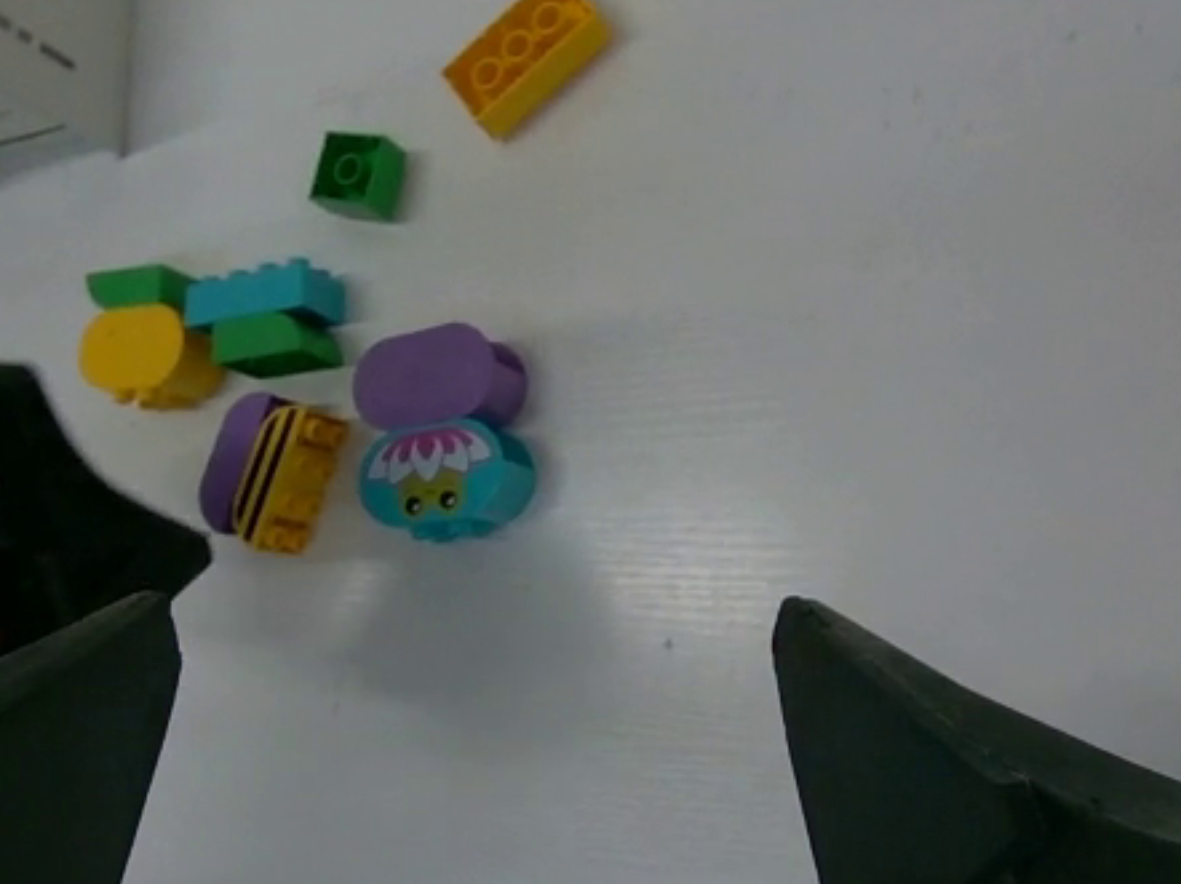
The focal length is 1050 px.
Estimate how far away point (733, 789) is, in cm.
37.0
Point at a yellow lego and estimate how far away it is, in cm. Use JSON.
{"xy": [551, 33], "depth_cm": 41.8}
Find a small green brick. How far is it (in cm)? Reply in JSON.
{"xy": [271, 345], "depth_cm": 44.3}
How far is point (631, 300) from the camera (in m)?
0.410
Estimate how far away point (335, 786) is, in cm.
43.7
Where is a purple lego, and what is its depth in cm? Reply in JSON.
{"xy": [444, 372], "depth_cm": 40.5}
